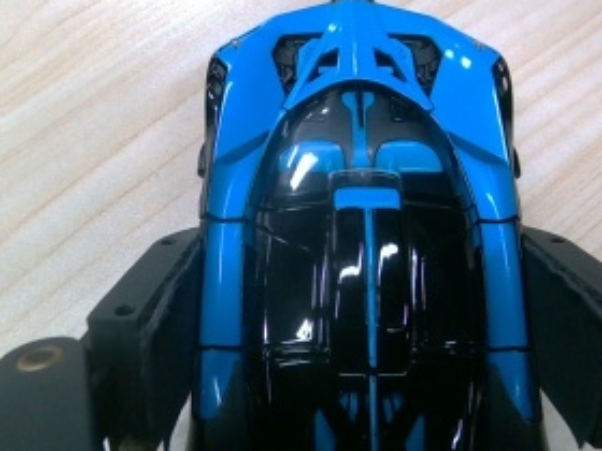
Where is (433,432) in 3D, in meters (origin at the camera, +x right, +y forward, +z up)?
(0.021, 0.073, -0.033)

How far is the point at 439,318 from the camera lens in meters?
0.076

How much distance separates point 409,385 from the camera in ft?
0.242

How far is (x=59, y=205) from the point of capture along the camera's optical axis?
0.121m

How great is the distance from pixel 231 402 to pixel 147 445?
0.046 ft

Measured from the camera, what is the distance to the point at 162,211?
120mm

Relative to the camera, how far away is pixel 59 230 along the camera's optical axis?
119 millimetres

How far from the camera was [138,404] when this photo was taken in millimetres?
65

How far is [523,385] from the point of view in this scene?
74 millimetres

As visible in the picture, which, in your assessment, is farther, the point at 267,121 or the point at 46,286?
the point at 46,286

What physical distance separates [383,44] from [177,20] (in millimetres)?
73

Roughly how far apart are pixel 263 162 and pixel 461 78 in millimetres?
42

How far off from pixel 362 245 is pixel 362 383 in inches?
0.87

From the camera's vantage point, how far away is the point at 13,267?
0.382ft

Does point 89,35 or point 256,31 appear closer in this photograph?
point 256,31

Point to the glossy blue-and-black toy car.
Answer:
[362, 217]

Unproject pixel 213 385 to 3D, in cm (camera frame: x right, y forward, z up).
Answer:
(-1.4, 7.7, -2.6)

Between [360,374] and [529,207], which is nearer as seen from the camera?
[360,374]
